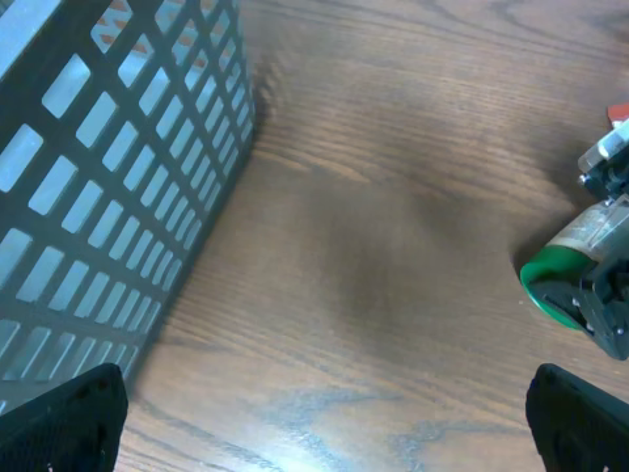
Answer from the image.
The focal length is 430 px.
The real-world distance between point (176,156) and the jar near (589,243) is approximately 27.3 centimeters.
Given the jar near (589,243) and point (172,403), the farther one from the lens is point (172,403).
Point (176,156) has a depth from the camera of 27.3 centimeters.
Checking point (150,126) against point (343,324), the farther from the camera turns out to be point (343,324).
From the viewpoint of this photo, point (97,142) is 20.1 centimeters away.
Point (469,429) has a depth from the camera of 32.4 centimeters.
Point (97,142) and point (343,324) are 23.7 centimeters apart.
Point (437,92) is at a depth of 43.6 centimeters.
